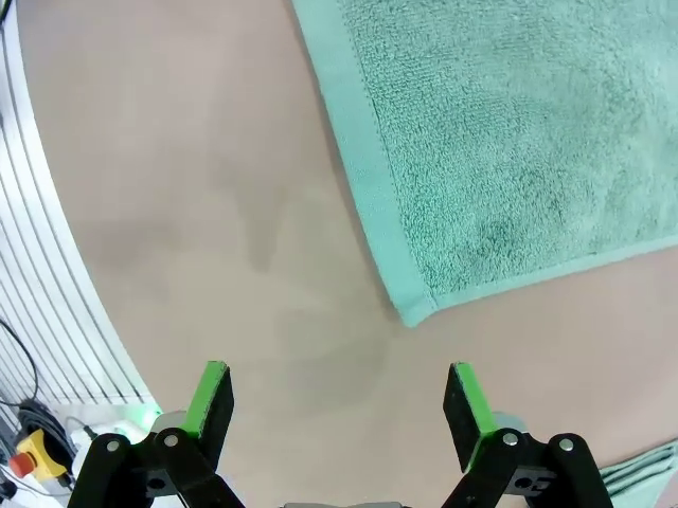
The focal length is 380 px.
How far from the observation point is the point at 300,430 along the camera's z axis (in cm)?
21.1

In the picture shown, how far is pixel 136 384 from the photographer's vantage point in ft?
1.288

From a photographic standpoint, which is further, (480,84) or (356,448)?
(356,448)

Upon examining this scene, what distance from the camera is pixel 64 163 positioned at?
0.149 meters

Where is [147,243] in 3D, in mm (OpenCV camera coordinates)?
(-91, -9, 165)

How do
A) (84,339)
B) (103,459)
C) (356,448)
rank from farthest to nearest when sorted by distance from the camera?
(84,339)
(356,448)
(103,459)

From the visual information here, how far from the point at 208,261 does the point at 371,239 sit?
7.4 cm

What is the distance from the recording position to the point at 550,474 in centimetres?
7.8

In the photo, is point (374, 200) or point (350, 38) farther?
point (374, 200)

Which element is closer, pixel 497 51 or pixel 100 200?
pixel 497 51

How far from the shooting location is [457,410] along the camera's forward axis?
11.5cm

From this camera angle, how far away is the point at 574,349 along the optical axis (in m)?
0.181

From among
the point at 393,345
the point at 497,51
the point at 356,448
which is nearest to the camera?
the point at 497,51

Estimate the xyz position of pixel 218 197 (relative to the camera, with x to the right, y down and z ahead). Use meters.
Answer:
(-0.052, -0.028, 0.155)

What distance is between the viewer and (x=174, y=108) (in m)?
0.140

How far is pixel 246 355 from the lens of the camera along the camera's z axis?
189mm

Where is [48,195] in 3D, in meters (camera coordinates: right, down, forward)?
(-0.294, -0.068, 0.300)

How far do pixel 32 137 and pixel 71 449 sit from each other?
46.5 centimetres

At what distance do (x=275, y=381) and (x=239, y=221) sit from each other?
89mm

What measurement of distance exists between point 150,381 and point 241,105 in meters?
0.166

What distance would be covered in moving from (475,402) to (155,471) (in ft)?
0.303

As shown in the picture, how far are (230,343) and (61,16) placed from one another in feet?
0.623

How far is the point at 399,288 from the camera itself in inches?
6.63
